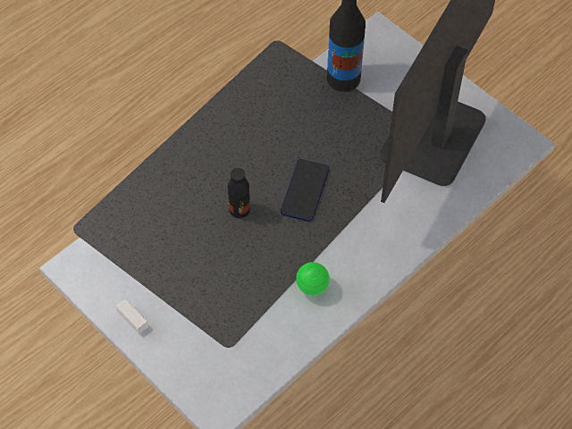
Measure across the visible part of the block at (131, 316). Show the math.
True span ~ 7.4 cm
Edge pixels: (119, 303), (144, 329)
Apparent span = sqrt((144 - 119)**2 + (329 - 303)**2) = 36 px
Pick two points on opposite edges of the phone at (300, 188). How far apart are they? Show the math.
True span ~ 6.8 cm
Edge pixels: (289, 185), (320, 195)
Apparent span = sqrt((320 - 289)**2 + (195 - 185)**2) = 33 px
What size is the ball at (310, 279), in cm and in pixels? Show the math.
True span ~ 6.5 cm
Edge pixels: (298, 286), (327, 271)
Apparent span = sqrt((327 - 298)**2 + (286 - 271)**2) = 33 px
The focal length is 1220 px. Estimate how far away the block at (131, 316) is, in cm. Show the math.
Distance from the camera = focal length * true span / apparent span = 1220 * 7.4 / 36 = 250.8 cm
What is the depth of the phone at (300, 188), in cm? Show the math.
Distance from the camera = focal length * true span / apparent span = 1220 * 6.8 / 33 = 251.4 cm
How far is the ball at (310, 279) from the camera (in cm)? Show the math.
Distance from the camera = focal length * true span / apparent span = 1220 * 6.5 / 33 = 240.3 cm
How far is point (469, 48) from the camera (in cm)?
259.0
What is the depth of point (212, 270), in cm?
246.6
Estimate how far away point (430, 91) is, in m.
2.38
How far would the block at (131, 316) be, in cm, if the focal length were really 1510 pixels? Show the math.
Distance from the camera = focal length * true span / apparent span = 1510 * 7.4 / 36 = 310.4 cm
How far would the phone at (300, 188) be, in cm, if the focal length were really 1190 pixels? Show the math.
Distance from the camera = focal length * true span / apparent span = 1190 * 6.8 / 33 = 245.2 cm
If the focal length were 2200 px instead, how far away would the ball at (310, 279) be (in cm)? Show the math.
Distance from the camera = focal length * true span / apparent span = 2200 * 6.5 / 33 = 433.3 cm
